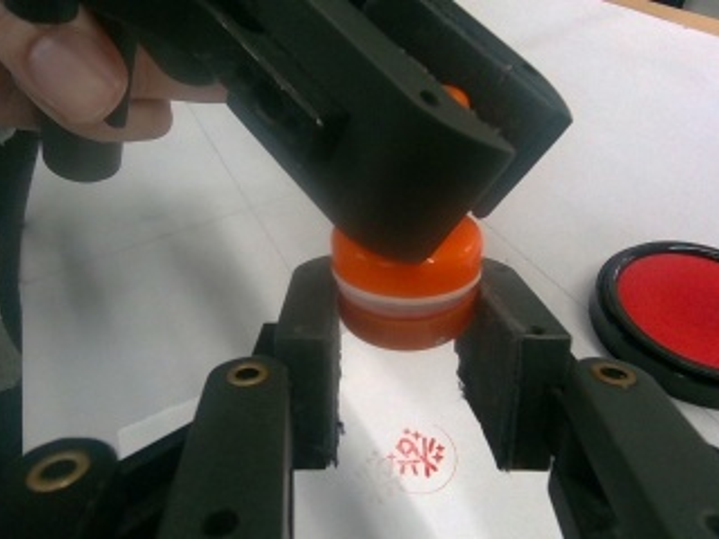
<question>I want to know how far the spot at (32, 400) is from the camera.
[A] 303 mm
[B] 170 mm</question>
<answer>B</answer>
<question>Distance of the spot at (183, 174) from the lens?
[A] 516 mm
[B] 74 mm
[C] 270 mm
[D] 141 mm</question>
<answer>C</answer>
<question>depth from camera for the white paper at pixel (376, 405)
[A] 163 mm
[B] 428 mm
[C] 264 mm</question>
<answer>A</answer>
<question>How far back from the lens is the spot at (506, 403)?
[A] 75 mm
[B] 46 mm
[C] 123 mm
[D] 28 mm</question>
<answer>A</answer>
<question>Relative to the camera, is the spot at (43, 221) nearer than the spot at (652, 320)?
[A] No
[B] Yes</question>
<answer>A</answer>
